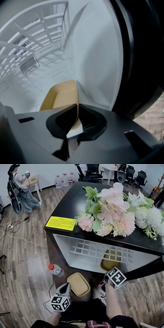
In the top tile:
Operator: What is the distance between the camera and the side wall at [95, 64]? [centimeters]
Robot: around 5.7 centimeters
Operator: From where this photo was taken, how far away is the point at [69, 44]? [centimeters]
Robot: around 8.6 centimeters
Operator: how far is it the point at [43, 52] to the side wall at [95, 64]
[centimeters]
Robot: around 21.9 centimeters
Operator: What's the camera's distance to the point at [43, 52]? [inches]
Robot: around 5.7 inches
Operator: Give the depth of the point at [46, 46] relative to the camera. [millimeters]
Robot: around 132 millimeters
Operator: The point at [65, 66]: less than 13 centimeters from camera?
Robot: no
